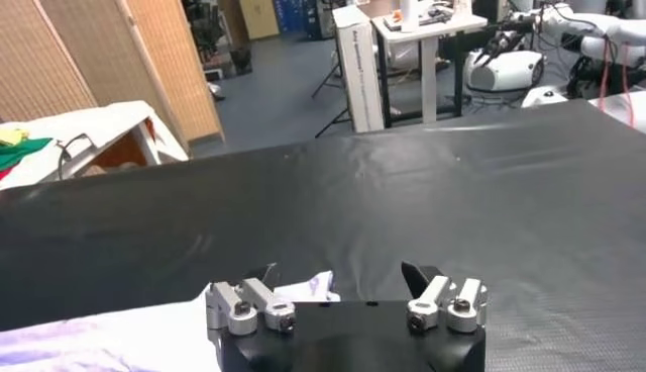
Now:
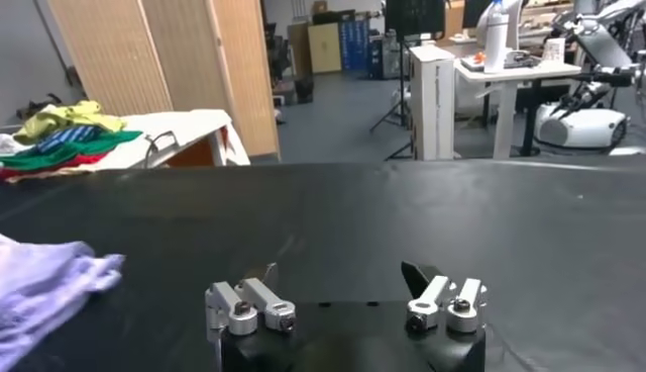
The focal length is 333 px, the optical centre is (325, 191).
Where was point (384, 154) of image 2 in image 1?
[326, 119]
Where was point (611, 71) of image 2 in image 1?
[516, 18]
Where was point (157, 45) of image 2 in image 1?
[60, 31]
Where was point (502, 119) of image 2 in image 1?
[425, 77]
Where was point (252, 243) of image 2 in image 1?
[162, 249]
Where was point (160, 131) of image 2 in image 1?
[73, 135]
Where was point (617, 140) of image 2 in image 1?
[537, 79]
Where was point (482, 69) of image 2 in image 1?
[400, 28]
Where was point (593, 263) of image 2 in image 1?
[455, 225]
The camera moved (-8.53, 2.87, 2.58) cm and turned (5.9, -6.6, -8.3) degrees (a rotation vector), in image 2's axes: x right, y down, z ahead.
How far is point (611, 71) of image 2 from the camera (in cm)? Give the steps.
Same point in image 1: (516, 18)
Lens distortion: small
Without the rotation = (516, 18) rotated by (-5.9, 6.6, 8.3) degrees = (583, 80)
Shift in x = 583 − 611 = -28 px
Pixels from centre = 583 − 325 = 258 px
Depth = (focal length × move right − pixels from centre × move ahead) / shift = (333 × (-8.53) − 258 × 2.58) / (-28) = (-2840.49 − 665.64) / (-28) = -3506.13 / (-28) = 125.2 cm
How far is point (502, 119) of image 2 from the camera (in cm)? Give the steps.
Same point in image 1: (425, 77)
Lens distortion: small
Without the rotation = (425, 77) rotated by (-5.9, 6.6, 8.3) degrees = (478, 128)
Shift in x = 478 − 502 = -24 px
Pixels from centre = 478 − 325 = 153 px
Depth = (focal length × move right − pixels from centre × move ahead) / shift = (333 × (-8.53) − 153 × 2.58) / (-24) = (-2840.49 − 394.74) / (-24) = -3235.23 / (-24) = 134.8 cm
